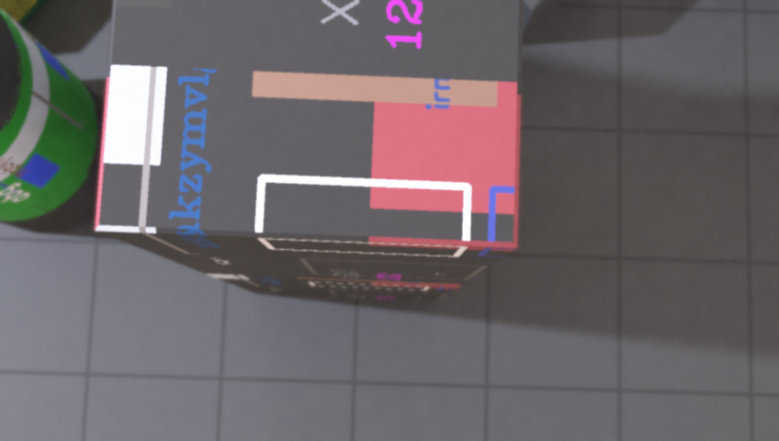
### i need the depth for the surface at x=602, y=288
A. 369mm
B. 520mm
A.

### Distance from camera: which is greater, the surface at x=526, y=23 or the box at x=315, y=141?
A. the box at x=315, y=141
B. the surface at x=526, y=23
B.

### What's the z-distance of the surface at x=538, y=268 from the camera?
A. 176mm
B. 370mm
B.

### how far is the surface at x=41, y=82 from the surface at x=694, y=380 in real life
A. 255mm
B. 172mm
A.

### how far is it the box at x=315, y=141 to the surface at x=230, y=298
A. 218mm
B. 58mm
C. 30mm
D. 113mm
A.

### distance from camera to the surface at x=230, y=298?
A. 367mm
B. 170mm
A.

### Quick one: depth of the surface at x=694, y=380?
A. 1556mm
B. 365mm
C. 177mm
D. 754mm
B.

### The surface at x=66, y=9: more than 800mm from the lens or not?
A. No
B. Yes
A.

